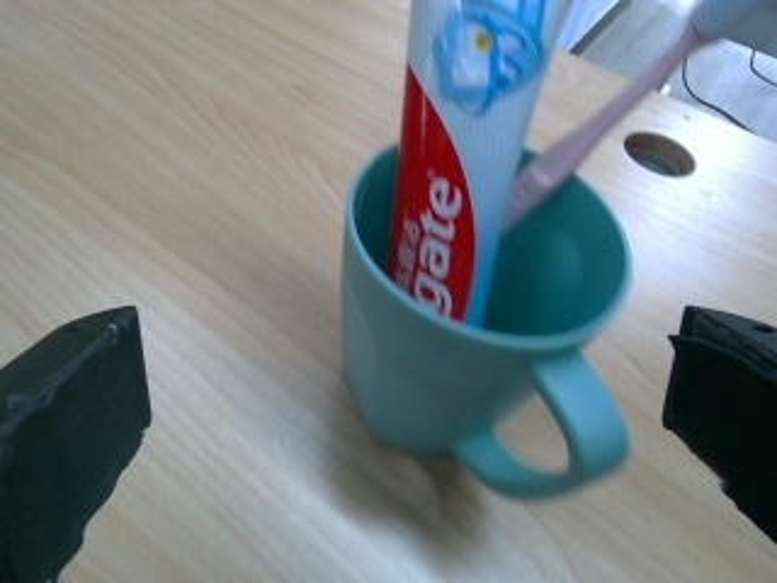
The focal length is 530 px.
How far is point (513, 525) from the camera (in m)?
0.205
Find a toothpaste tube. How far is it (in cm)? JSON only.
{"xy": [479, 40], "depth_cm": 14.2}
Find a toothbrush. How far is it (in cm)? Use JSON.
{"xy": [564, 159], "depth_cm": 17.3}
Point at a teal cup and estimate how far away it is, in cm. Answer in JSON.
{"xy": [443, 375], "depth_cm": 15.6}
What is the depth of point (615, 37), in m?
1.763
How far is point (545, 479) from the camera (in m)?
0.155
